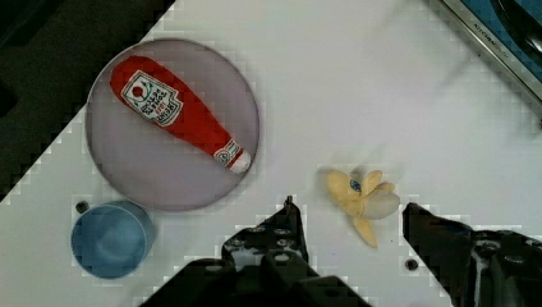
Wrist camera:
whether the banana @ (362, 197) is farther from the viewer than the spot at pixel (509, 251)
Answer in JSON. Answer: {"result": true}
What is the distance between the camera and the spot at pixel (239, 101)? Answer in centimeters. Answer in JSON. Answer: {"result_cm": 58.4}
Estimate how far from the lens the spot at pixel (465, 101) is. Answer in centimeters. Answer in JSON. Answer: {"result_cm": 59.3}
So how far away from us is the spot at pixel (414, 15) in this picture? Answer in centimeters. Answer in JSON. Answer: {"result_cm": 59.2}
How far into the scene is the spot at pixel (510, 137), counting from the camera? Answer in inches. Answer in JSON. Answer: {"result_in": 23.4}
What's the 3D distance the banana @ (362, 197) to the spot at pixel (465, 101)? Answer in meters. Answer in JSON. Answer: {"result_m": 0.213}
